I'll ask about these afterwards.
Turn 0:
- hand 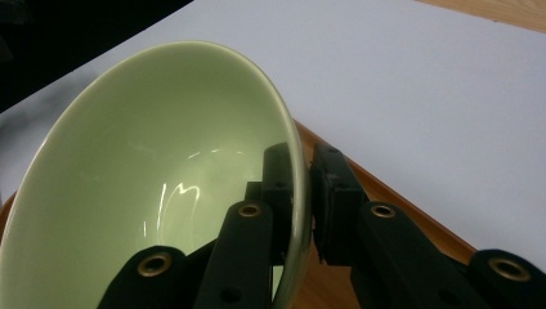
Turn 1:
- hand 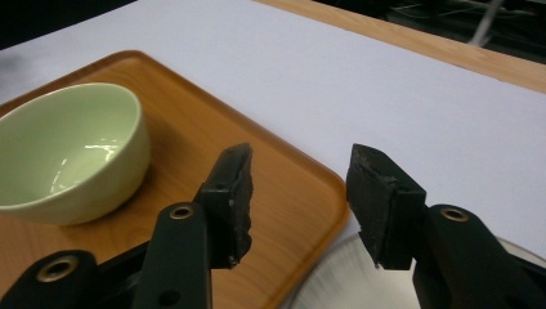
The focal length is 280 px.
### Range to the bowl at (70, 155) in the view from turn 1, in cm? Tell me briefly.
26.6 cm.

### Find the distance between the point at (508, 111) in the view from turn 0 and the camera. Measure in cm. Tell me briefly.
Roughly 22.5 cm.

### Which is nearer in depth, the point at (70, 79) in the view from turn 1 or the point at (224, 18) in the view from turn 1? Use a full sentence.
The point at (70, 79) in the view from turn 1 is closest.

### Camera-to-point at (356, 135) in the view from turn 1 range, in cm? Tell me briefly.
About 27.1 cm from the camera.

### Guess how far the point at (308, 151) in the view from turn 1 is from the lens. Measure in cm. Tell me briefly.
26.2 cm.

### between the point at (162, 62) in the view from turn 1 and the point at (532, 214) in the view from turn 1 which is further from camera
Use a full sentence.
The point at (162, 62) in the view from turn 1 is more distant.

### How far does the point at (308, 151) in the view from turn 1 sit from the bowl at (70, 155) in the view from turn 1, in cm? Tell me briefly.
Around 22.7 cm, point to point.

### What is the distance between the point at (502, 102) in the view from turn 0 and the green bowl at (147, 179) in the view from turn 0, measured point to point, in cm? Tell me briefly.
They're about 28.3 cm apart.

